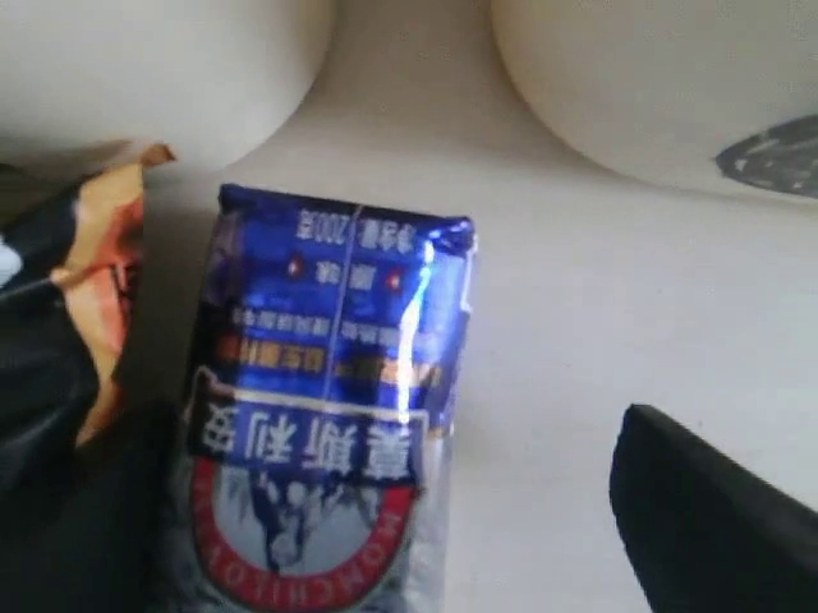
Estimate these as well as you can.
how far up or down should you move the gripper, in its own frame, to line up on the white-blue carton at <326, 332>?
up 1.2 in

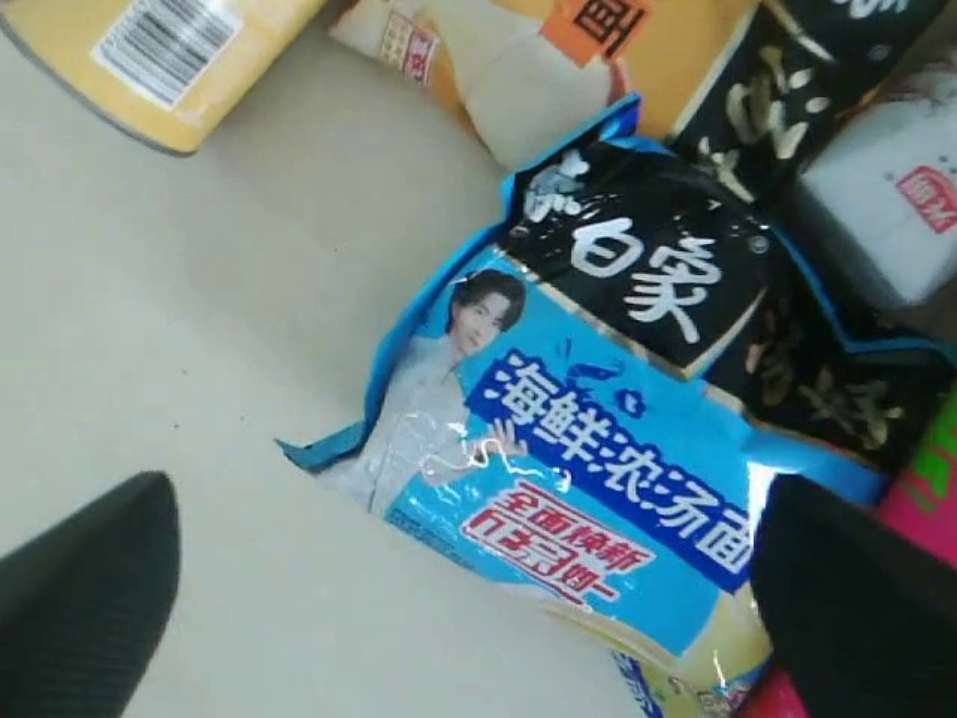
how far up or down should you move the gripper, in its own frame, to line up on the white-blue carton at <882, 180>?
up 1.6 in

